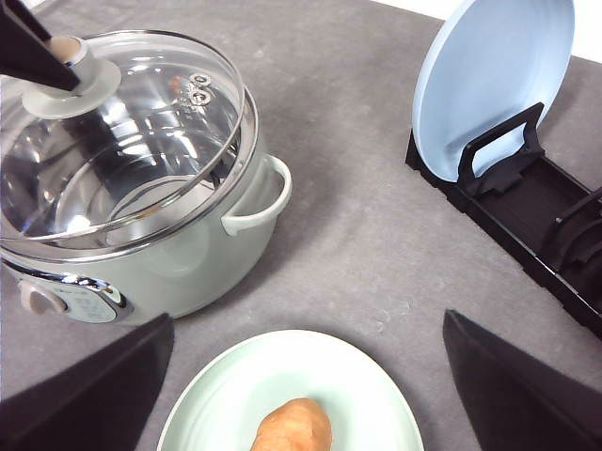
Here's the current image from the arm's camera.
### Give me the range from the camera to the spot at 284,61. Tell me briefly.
Maybe 62.1 centimetres.

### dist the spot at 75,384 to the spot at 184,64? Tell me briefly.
approx 37.4 centimetres

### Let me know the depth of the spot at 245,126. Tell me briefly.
36.2 centimetres or so.

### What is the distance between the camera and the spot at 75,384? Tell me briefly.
That's 8.4 centimetres.

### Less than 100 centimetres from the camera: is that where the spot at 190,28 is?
Yep.

